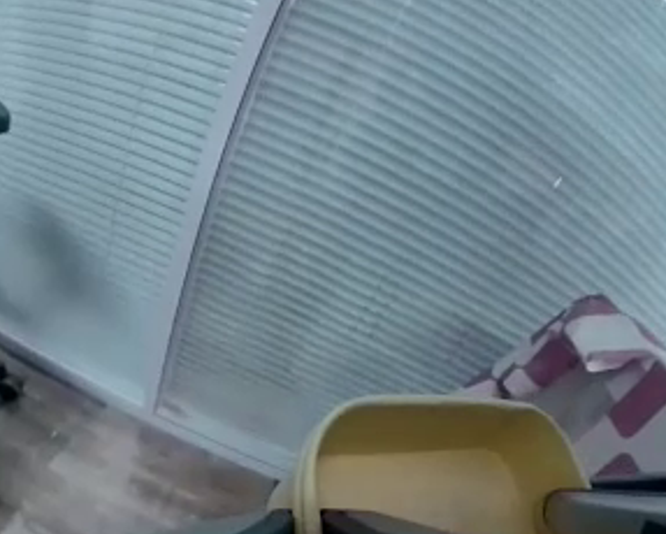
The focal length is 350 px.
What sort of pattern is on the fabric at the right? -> Pink, white and grey checked patches
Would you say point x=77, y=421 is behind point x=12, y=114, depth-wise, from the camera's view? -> Yes
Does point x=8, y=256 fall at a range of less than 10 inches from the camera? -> No
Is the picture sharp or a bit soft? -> It is a bit soft and blurry, with little fine detail.
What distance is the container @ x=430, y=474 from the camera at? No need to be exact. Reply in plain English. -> Somewhere near 6 inches.
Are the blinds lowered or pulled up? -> Lowered
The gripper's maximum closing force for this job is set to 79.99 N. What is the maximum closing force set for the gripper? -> 79.99 N
